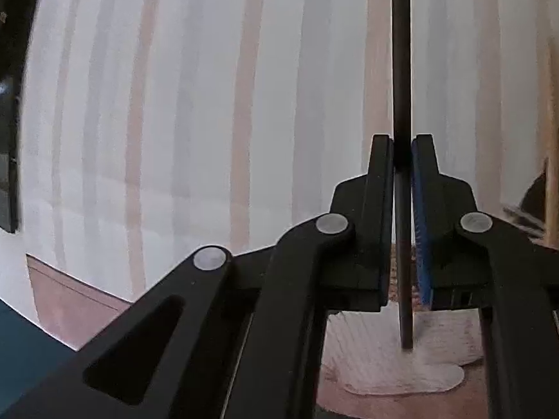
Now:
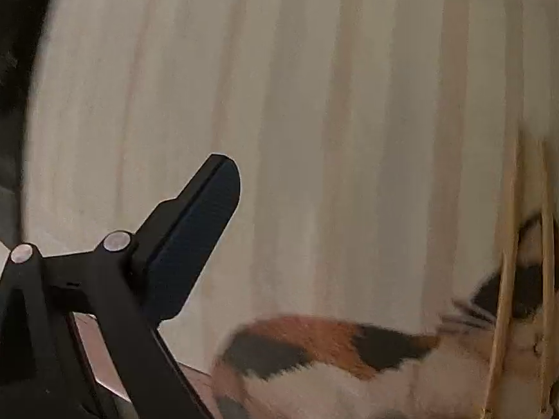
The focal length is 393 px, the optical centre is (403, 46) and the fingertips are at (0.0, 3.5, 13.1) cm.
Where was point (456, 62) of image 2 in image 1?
out of view
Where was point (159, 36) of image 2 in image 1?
out of view
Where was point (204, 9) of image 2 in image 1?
out of view
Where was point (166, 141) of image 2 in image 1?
[191, 80]
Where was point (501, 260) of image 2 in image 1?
[545, 162]
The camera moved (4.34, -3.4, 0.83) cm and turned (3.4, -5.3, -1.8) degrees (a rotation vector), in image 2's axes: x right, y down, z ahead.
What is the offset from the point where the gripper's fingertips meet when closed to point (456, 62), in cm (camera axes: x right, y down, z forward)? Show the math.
Match in image 1: out of view, so can't triangulate
Depth ≈ 21.7 cm
Right of the camera = (x − centre x) × depth / focal length = (456 − 403) × 21.7 / 393 = 2.9 cm
Down from the camera = (y − centre y) × depth / focal length = (62 − 46) × 21.7 / 393 = 0.9 cm
Offset = (right, down, depth) − fingertips = (2.9, 0.9, 21.7) − (0.0, 3.5, 13.1) = (2.9, -2.6, 8.6) cm
If I closed now, would that point be between the fingertips? no
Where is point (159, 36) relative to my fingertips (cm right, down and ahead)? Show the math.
Match in image 1: out of view, so can't triangulate
Depth ≈ 23.4 cm
Right of the camera ≈ -16.8 cm
Down from the camera ≈ -0.7 cm
Offset = (right, down, depth) − fingertips = (-16.8, -0.7, 23.4) − (0.0, 3.5, 13.1) = (-16.8, -4.2, 10.3) cm
If I closed now, would that point be between the fingertips? no
